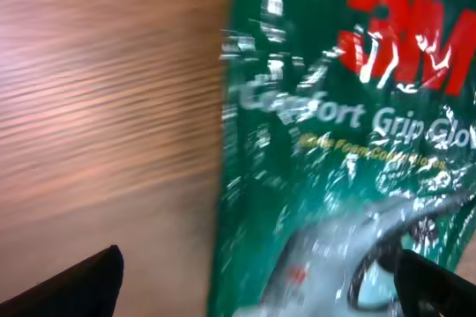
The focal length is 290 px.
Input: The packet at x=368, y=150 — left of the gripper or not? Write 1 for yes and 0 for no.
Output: 0
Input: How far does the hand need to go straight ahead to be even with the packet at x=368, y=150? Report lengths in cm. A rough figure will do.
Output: 5 centimeters
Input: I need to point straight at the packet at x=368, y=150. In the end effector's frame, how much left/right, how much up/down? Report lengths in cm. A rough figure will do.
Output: 5 centimeters to the right, 2 centimeters up
